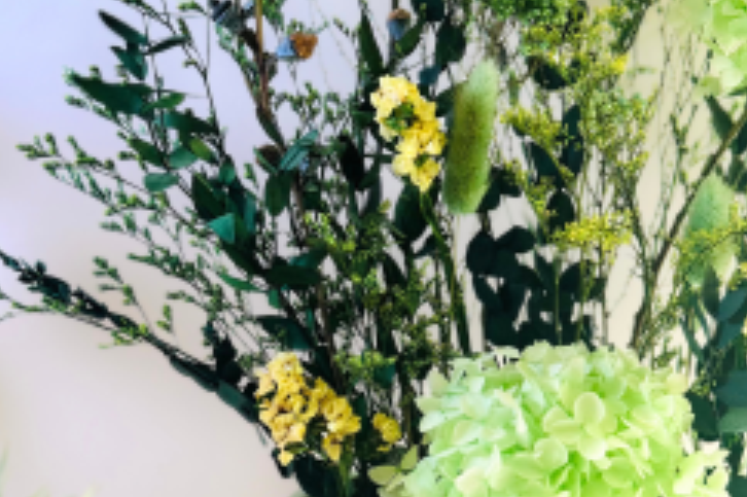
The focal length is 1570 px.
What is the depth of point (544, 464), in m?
0.494
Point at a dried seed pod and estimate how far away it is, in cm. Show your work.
Pixel: (470, 140)
Edges: (458, 214), (483, 63)
Size in pixels = sqrt((483 - 458)**2 + (214 - 63)**2) = 153 px
Actual size ~ 5.1 cm
Distance = focal length * actual size / size in pixels = 1570 * 5.1 / 153 = 52.3 cm
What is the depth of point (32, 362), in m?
0.705
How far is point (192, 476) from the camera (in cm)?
72.1
